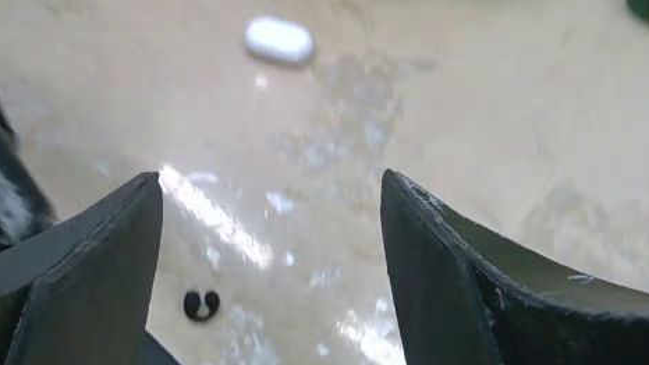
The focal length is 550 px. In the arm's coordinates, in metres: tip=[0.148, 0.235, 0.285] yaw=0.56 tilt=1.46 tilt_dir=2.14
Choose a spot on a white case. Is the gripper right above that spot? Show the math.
White case: at (279, 39)
Going straight down, the gripper lands at: (302, 364)
Gap right in the image: about -0.016 m
Gap up in the image: about 0.274 m
Image right, in the arm's axes = (cos(yaw), sin(yaw)) = (cos(0.56), sin(0.56)) = (0.847, 0.531)
Image up, in the arm's axes = (-sin(yaw), cos(yaw)) = (-0.531, 0.847)
Move = gap right * image right + gap up * image up = -0.016 * (0.847, 0.531) + 0.274 * (-0.531, 0.847) = (-0.159, 0.224) m
Goal = tip + move = (0.148, 0.235) + (-0.159, 0.224) = (-0.011, 0.459) m
Distance to move = sqrt((-0.159)^2 + 0.224^2) = 0.275 m
Lined up (within 0.02 m)? 0.275 >= 0.02, so no
